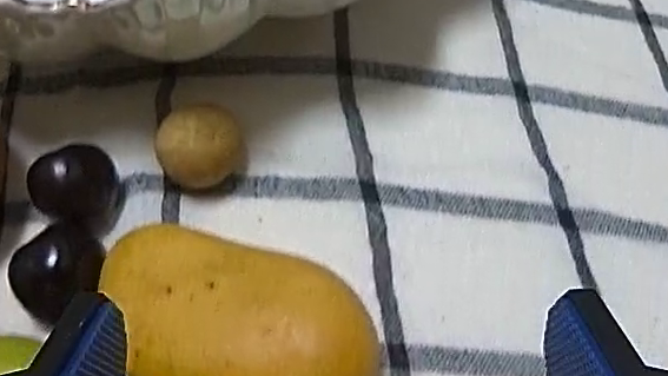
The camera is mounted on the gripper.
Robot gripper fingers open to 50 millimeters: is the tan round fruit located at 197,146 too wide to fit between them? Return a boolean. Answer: false
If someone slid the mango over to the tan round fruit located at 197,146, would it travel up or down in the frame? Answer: up
